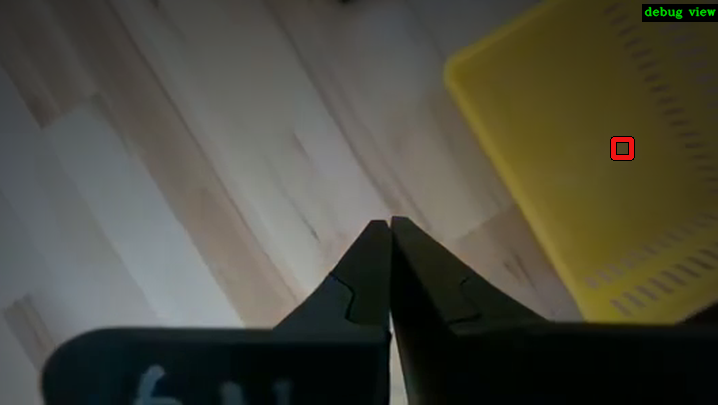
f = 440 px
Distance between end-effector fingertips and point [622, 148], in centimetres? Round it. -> 19 cm
